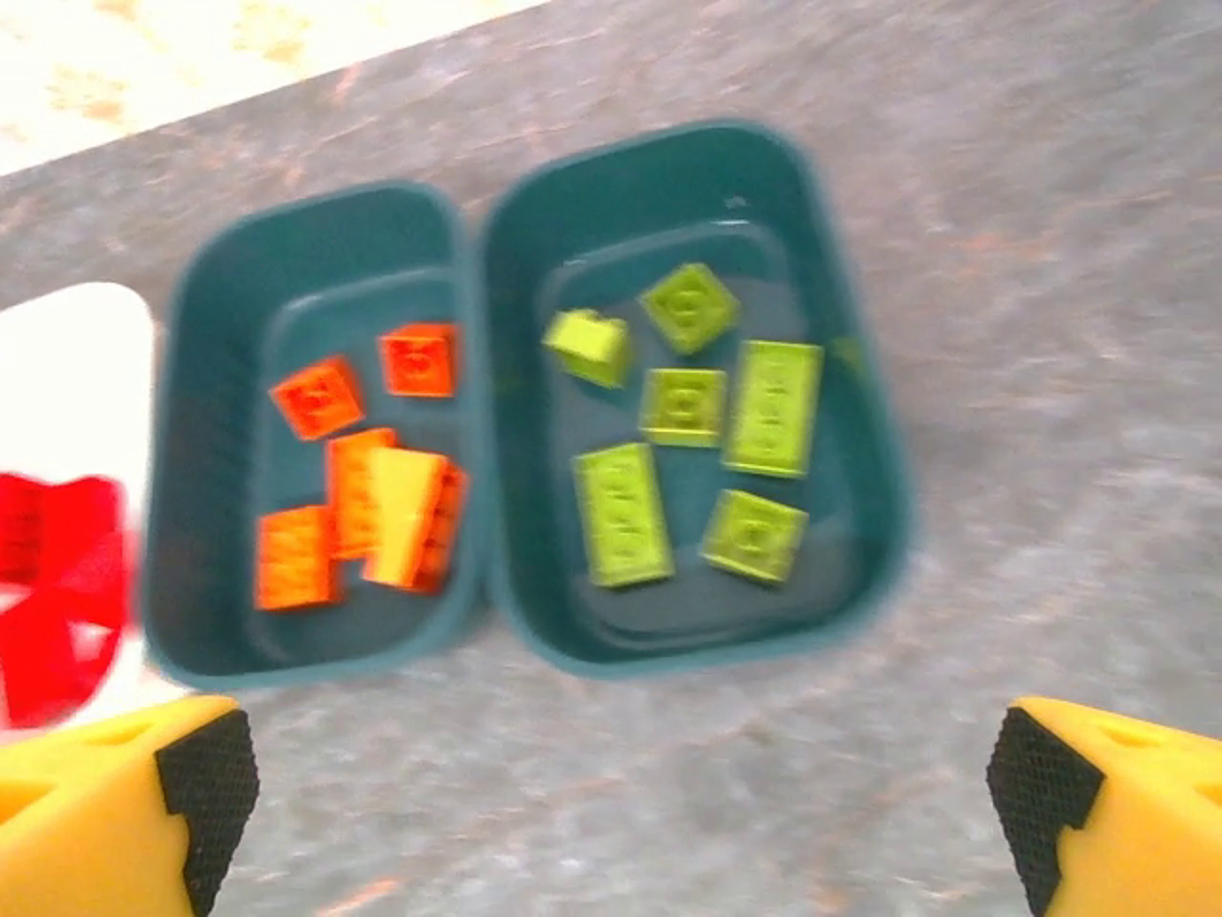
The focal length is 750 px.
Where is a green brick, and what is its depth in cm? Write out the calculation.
Pixel: (617, 482)
Opposite edges: (608, 449), (634, 581)
Span in pixels = √((634 - 608)² + (581 - 449)²) = 135 px
Physical span ≈ 6.4 cm
Distance = focal length × physical span / span in pixels = 750 × 6.4 / 135 = 35.6 cm
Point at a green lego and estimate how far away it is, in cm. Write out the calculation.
Pixel: (753, 533)
Opposite edges: (711, 522), (794, 550)
Span in pixels = √((794 - 711)² + (550 - 522)²) = 88 px
Physical span ≈ 3.7 cm
Distance = focal length × physical span / span in pixels = 750 × 3.7 / 88 = 31.5 cm
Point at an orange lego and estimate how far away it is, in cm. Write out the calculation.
Pixel: (319, 396)
Opposite edges: (285, 418), (356, 382)
Span in pixels = √((356 - 285)² + (418 - 382)²) = 80 px
Physical span ≈ 4.2 cm
Distance = focal length × physical span / span in pixels = 750 × 4.2 / 80 = 39.4 cm
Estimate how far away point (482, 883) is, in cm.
32.1
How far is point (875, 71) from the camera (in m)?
0.419
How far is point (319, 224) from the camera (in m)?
0.400
